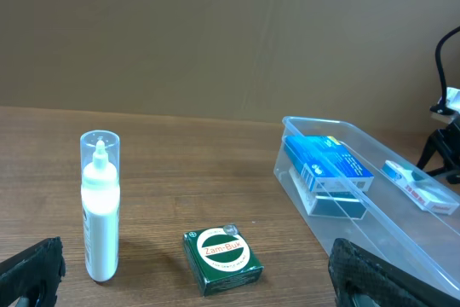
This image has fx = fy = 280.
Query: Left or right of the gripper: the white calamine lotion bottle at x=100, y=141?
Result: left
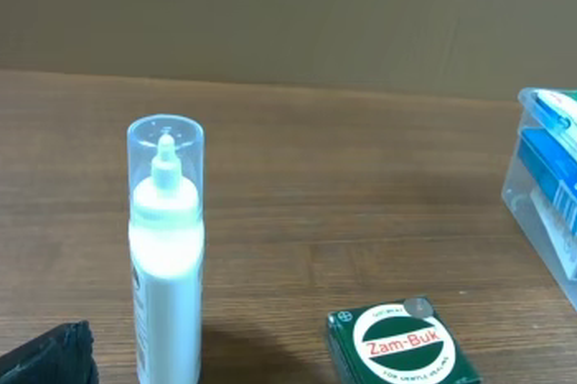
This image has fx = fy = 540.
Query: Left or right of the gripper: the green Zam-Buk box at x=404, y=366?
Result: right
